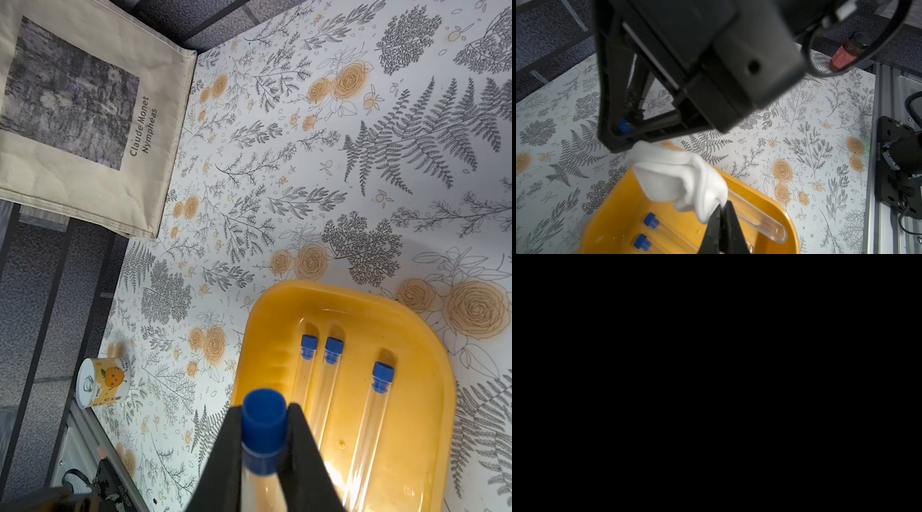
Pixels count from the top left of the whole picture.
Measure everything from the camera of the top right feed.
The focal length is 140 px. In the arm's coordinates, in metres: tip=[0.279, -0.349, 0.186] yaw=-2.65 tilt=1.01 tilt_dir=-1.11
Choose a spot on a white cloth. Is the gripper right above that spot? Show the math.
White cloth: at (674, 173)
Where the gripper would land: (717, 212)
Gap right in the picture ≈ -0.031 m
Gap up in the picture ≈ 0.018 m
Picture right, in the arm's axes = (cos(yaw), sin(yaw)) = (cos(-2.65), sin(-2.65)) = (-0.882, -0.472)
Picture up, in the arm's axes = (-sin(yaw), cos(yaw)) = (0.472, -0.882)
Move = gap right · picture right + gap up · picture up = -0.031 · (-0.882, -0.472) + 0.018 · (0.472, -0.882) = (0.036, -0.001) m
Target = tip + move = (0.279, -0.349) + (0.036, -0.001) = (0.315, -0.350) m
Distance to move = √(0.036² + (-0.001)²) = 0.036 m
Lined up (within 0.02 m)? 0.036 ≥ 0.02, so no
